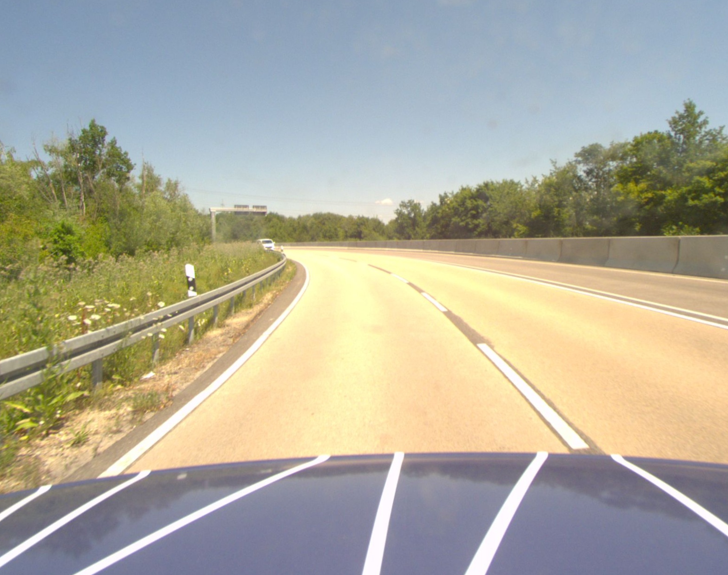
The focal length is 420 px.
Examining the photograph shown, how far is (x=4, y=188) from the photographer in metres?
21.9

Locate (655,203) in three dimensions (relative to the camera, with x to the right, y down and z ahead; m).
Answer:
(17.61, -5.00, 23.52)

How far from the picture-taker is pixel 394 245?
47889 millimetres

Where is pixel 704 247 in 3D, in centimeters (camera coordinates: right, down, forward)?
(990, -114, 1134)

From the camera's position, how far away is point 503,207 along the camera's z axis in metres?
41.7

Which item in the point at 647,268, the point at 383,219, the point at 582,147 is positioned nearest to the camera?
the point at 647,268

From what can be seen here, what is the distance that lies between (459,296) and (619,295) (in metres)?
3.85

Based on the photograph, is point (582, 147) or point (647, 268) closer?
point (647, 268)

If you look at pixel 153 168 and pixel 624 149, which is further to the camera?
pixel 153 168

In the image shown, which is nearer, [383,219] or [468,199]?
[468,199]

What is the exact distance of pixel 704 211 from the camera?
19427mm

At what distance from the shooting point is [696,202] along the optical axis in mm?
18996

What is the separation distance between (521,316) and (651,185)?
24290 millimetres

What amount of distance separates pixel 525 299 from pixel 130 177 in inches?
1652

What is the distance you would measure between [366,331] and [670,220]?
27.5 meters

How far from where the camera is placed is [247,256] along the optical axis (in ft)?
76.4

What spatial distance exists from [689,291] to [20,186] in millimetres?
29512

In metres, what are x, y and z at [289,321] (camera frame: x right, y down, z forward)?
(-1.55, 0.71, 9.55)

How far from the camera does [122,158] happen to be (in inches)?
1564

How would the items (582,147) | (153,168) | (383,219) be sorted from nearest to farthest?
(582,147) < (153,168) < (383,219)

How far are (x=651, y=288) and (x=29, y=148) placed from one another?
43044 mm

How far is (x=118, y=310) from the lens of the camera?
922 centimetres

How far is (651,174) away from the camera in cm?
2515
